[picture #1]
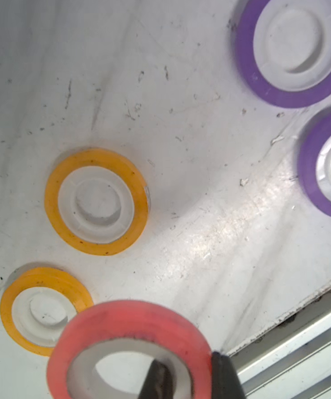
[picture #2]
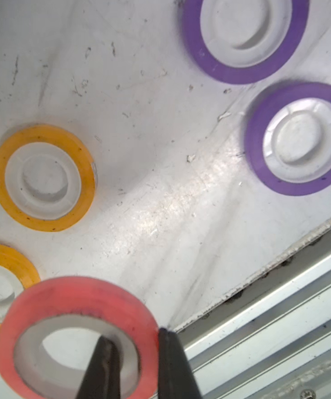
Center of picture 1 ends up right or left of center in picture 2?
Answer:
Left
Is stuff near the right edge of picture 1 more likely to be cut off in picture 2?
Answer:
No
